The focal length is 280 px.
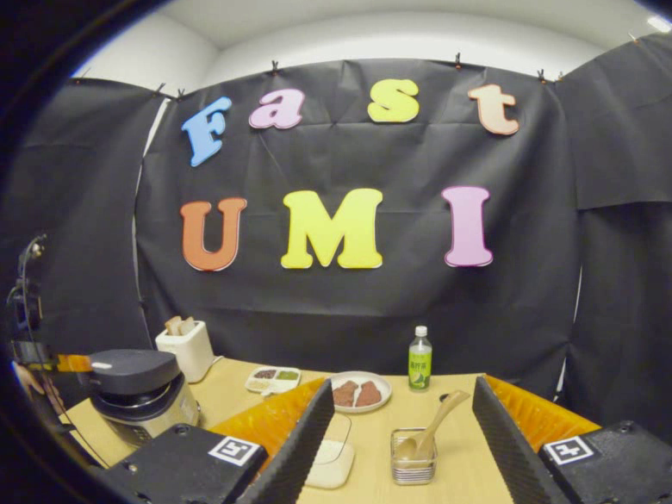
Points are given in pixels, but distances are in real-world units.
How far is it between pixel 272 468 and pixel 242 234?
1034mm

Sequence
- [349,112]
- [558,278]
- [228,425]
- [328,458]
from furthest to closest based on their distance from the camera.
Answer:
[349,112] → [558,278] → [328,458] → [228,425]

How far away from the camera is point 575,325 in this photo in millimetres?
716

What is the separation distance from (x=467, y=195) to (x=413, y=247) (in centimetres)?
28.6

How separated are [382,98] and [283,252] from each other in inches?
30.73

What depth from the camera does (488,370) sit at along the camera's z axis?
2.758 ft

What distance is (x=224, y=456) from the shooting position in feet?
0.194

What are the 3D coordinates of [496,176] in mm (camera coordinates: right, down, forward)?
(547, -321, 832)

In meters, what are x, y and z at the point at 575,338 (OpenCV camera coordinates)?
(0.872, 0.358, 0.702)

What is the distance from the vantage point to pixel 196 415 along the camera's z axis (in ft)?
1.630

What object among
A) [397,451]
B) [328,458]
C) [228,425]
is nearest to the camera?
[228,425]

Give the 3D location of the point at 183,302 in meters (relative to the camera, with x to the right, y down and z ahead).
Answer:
(-0.677, 0.223, 1.054)

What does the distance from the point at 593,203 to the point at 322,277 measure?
1.019 m

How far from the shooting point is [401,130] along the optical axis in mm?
932

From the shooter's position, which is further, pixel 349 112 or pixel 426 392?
pixel 349 112

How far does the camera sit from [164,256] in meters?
1.066

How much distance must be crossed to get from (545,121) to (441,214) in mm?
683

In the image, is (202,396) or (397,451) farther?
(202,396)

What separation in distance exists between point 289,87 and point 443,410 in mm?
1393

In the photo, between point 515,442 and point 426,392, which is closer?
point 515,442

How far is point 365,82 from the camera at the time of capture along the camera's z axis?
97.6 cm

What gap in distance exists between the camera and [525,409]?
3.19 inches

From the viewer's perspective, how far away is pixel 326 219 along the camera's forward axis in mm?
983
